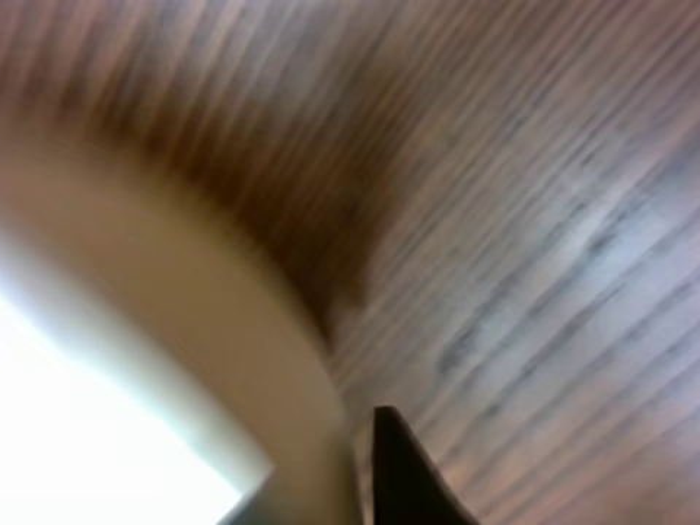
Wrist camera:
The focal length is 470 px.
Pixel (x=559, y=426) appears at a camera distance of 5in.
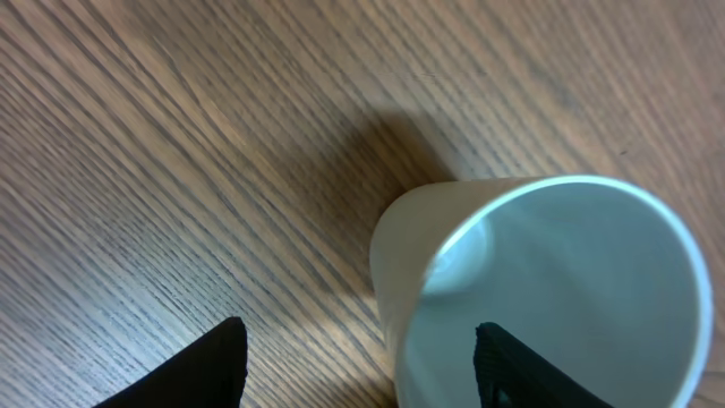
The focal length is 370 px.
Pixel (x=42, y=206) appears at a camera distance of 5in.
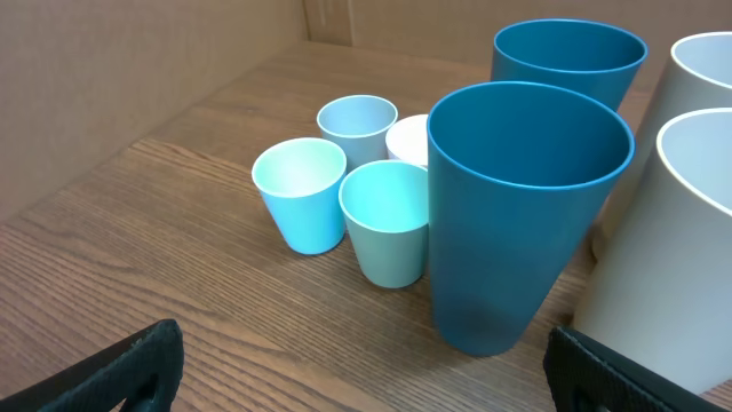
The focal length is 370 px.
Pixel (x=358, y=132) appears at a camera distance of 16in.
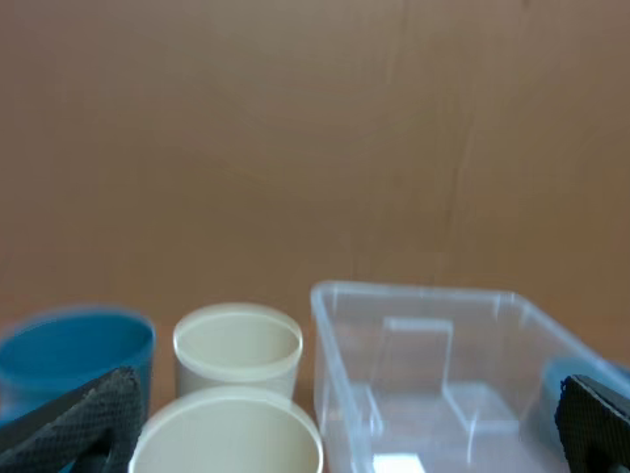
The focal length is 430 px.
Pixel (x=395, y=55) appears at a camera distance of 23in.
